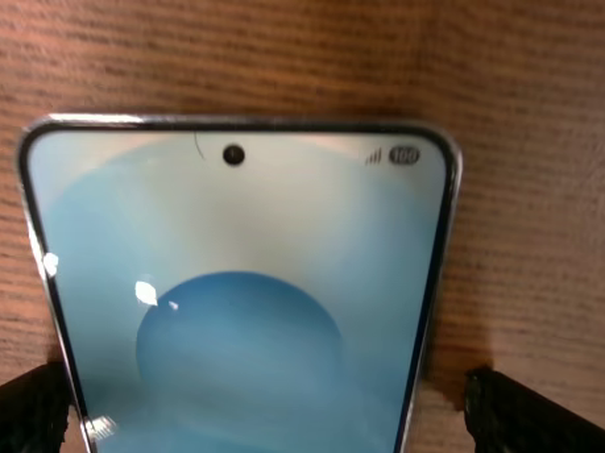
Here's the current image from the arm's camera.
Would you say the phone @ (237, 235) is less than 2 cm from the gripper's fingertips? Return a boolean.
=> false
